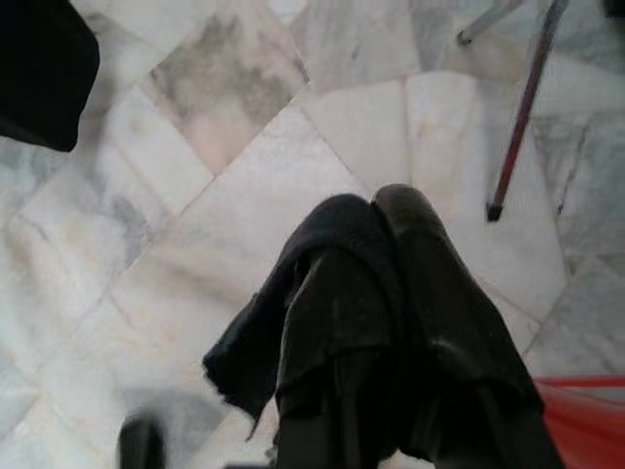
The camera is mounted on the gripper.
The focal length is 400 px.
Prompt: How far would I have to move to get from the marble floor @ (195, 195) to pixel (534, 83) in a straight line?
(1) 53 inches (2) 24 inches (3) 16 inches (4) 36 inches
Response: 2

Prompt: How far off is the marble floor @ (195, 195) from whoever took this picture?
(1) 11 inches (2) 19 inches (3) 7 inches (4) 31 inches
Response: 4

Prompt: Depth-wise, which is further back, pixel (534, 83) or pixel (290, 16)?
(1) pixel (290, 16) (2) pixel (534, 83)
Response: 1

